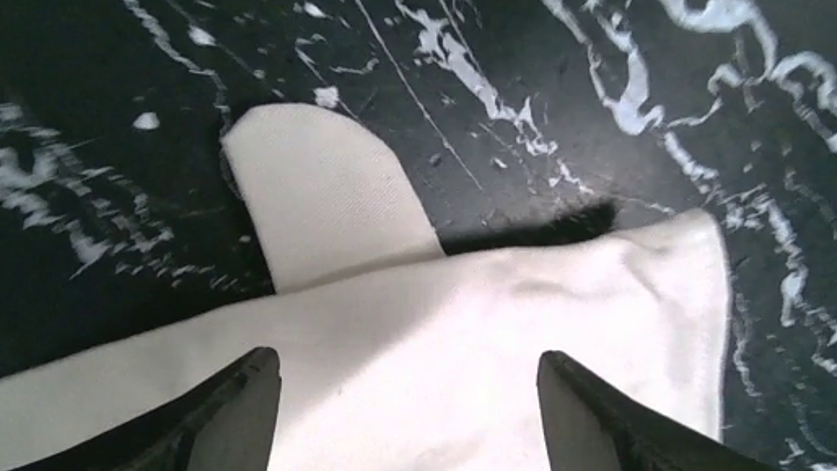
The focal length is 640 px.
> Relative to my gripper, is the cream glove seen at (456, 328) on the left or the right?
right
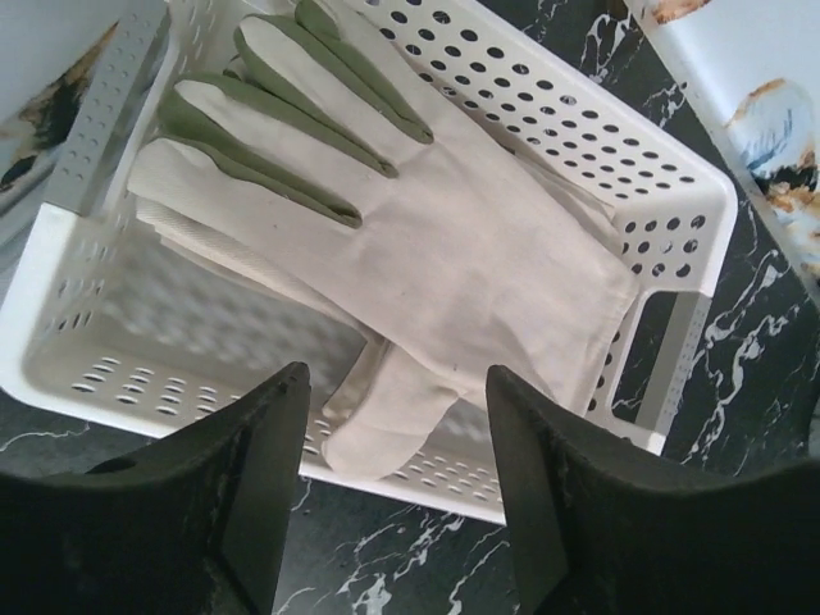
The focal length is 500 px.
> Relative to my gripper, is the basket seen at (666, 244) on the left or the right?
right
